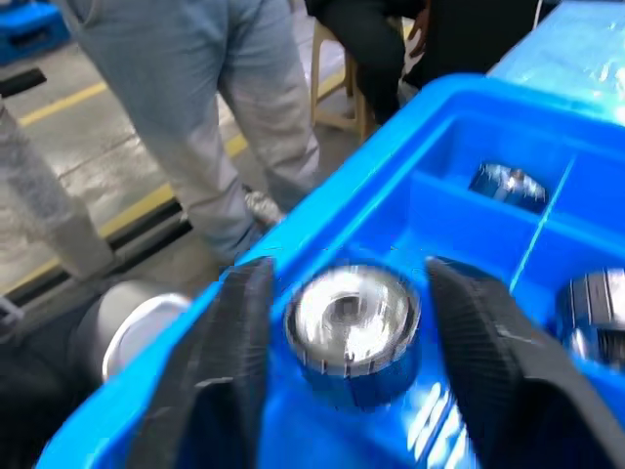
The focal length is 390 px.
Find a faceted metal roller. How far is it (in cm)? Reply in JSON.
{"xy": [353, 319], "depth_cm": 9.8}
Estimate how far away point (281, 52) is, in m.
0.677
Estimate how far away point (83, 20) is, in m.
0.491
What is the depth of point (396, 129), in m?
0.167
